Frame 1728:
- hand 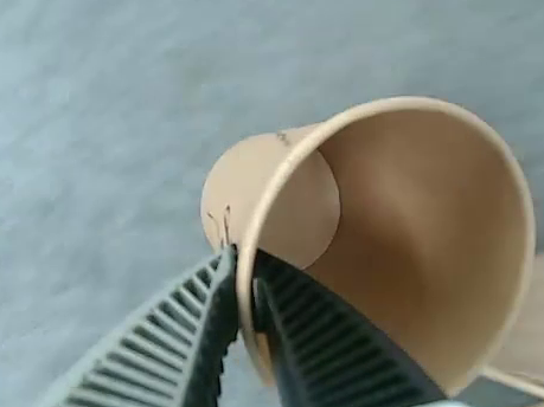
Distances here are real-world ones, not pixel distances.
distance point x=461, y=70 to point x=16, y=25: 11 inches
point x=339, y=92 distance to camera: 13 inches
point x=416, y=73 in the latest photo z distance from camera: 13 inches
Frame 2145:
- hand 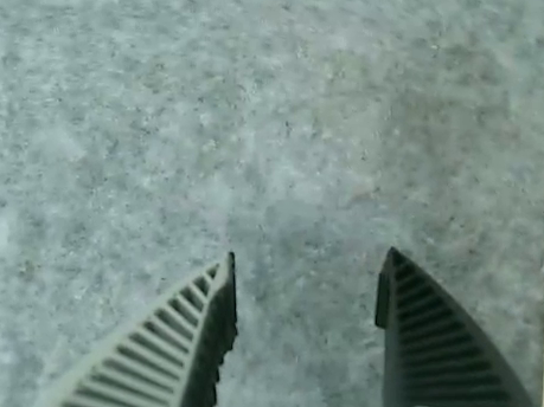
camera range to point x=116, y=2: 7 inches
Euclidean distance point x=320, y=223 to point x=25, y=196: 3 inches
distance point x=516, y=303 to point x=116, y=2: 6 inches
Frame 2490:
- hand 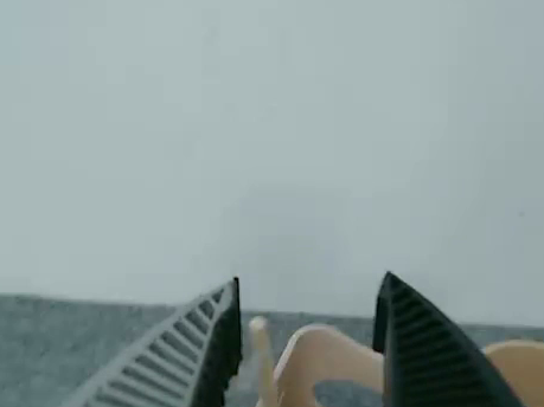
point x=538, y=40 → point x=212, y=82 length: 9 inches
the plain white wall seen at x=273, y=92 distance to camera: 15 inches
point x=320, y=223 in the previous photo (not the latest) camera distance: 7 inches
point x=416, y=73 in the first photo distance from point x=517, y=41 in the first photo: 3 inches
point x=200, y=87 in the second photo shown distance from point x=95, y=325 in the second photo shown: 3 inches
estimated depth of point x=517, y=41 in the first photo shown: 14 inches
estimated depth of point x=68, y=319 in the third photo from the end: 12 inches
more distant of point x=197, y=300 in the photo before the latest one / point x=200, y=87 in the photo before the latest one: point x=200, y=87 in the photo before the latest one
